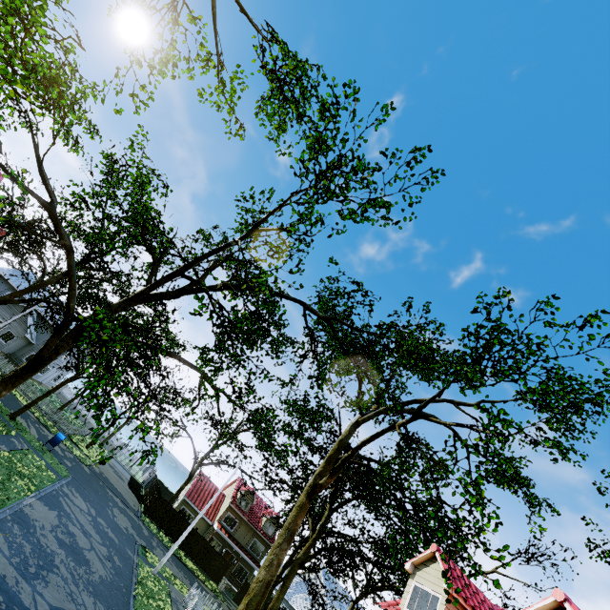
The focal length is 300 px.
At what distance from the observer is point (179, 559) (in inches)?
1153

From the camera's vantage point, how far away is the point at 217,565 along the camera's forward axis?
1341 inches

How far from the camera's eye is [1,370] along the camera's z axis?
31.8 metres

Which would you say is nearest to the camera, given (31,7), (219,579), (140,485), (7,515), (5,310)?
(31,7)

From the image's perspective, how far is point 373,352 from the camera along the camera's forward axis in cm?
2517

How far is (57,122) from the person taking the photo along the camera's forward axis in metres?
16.4

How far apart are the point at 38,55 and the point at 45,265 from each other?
18377 millimetres

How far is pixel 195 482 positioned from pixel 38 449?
84.3 ft

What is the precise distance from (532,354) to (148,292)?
16.9 meters

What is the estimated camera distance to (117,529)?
21.3m

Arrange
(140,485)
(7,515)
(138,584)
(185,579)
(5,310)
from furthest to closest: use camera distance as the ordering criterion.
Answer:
1. (140,485)
2. (5,310)
3. (185,579)
4. (138,584)
5. (7,515)

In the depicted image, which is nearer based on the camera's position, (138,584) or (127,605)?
(127,605)

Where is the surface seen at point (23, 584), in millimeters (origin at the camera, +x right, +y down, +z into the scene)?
(-8686, 8627, 9406)

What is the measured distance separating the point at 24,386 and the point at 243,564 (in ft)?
110

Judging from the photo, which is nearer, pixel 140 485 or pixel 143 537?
pixel 143 537

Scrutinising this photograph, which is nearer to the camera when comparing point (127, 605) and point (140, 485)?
point (127, 605)

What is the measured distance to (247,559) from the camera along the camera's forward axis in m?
37.8

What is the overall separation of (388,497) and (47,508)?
19697 millimetres

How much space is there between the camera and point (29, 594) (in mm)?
9273

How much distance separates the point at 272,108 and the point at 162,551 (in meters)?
35.3

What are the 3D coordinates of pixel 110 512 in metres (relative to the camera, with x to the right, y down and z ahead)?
(-14.80, 15.74, 23.16)

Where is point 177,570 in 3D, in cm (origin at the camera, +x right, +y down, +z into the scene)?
(-1064, 2221, 2552)

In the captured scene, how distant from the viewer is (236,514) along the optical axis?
40781 millimetres
